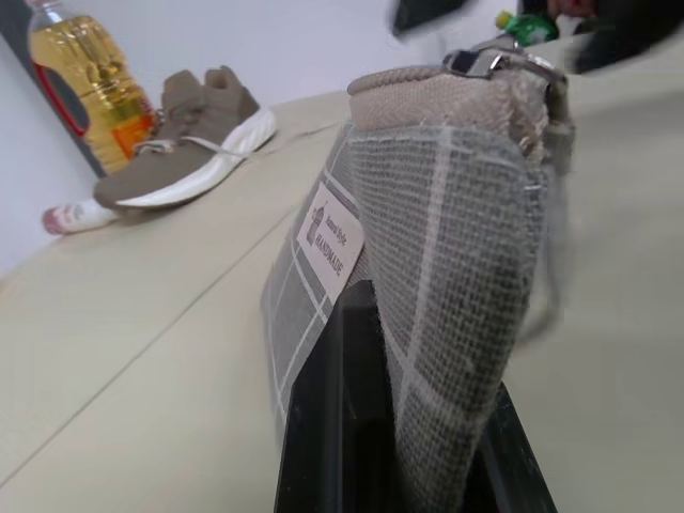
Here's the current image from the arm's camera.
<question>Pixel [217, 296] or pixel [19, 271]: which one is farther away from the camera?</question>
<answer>pixel [19, 271]</answer>
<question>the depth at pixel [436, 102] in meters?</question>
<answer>0.058 meters</answer>
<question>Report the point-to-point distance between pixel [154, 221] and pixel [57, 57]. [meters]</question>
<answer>0.236 meters</answer>
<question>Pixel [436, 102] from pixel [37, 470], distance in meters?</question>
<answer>0.253 meters</answer>
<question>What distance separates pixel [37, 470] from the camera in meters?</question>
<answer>0.208 meters</answer>
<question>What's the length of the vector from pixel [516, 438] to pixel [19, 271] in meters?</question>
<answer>0.590 meters</answer>
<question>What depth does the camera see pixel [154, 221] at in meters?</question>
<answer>0.471 meters</answer>
